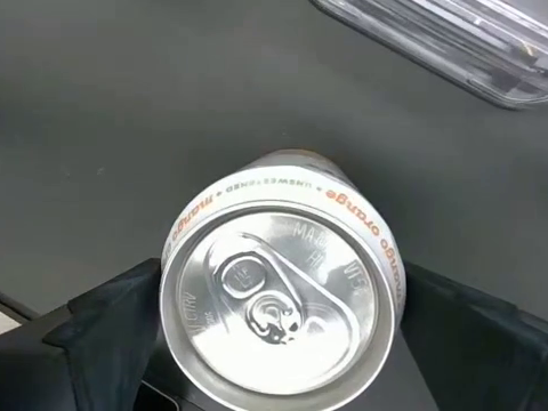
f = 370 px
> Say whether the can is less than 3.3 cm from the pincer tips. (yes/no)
Yes.
